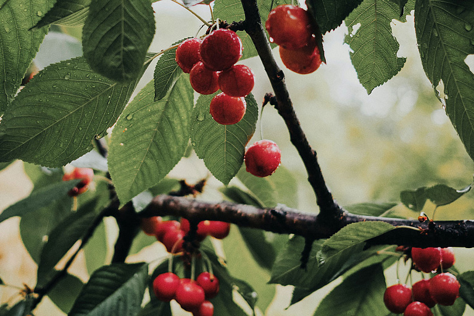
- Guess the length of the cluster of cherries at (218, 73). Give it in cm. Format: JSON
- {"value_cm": 4.3}
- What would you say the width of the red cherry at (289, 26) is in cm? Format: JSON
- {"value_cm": 2.0}
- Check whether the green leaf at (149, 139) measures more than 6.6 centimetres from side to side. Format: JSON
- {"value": false}
